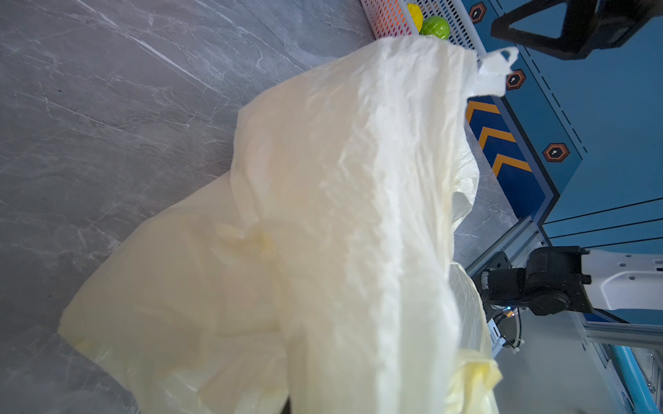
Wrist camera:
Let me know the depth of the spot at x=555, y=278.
Roughly 13.2 inches from the viewpoint.
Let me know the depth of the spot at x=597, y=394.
Roughly 20.7 inches from the viewpoint.
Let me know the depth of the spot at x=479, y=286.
Roughly 17.4 inches from the viewpoint.
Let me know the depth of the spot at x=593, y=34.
Roughly 7.6 inches from the viewpoint.
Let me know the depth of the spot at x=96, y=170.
Roughly 9.5 inches from the viewpoint.
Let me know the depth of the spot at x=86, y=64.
Roughly 10.5 inches from the viewpoint.
